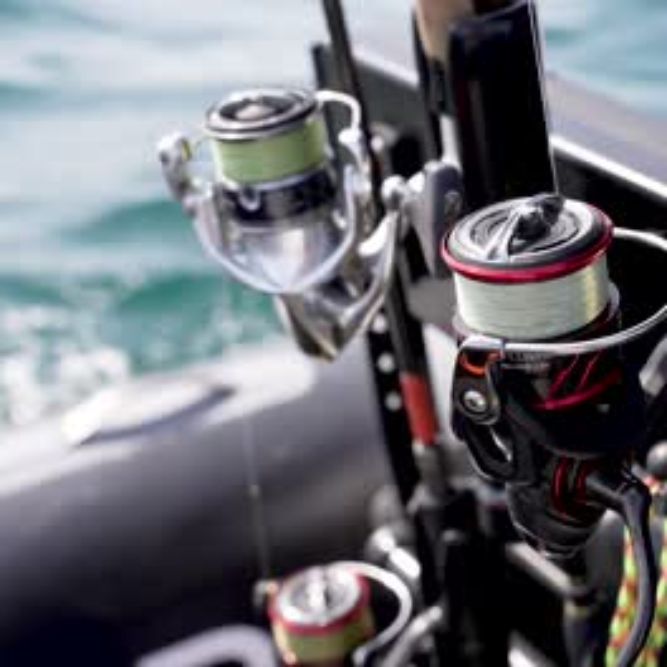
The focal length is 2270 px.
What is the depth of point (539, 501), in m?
0.727
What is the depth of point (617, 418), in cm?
70.5
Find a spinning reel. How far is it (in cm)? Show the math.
Position in the image: (546, 362)
Edge pixels: (534, 198), (564, 554)
Size in pixels = sqrt((564 - 534)^2 + (554 - 198)^2) = 357 px
Actual size: about 11.0 cm
Depth = focal length * actual size / size in pixels = 2270 * 11.0 / 357 = 69.9 cm
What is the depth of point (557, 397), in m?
0.701
